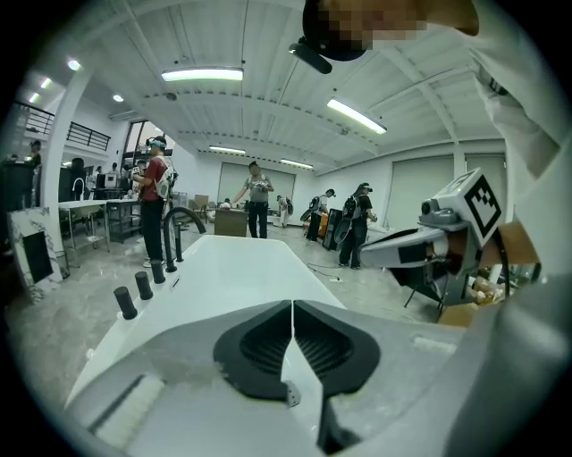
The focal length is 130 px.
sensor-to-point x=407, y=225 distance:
2.29 m.
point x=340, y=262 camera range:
2.40 m.
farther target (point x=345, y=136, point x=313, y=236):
Point x=313, y=236.
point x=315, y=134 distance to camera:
2.83 m.
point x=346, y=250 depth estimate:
2.34 m.
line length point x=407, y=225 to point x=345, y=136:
2.24 m.
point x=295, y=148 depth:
3.80 m.
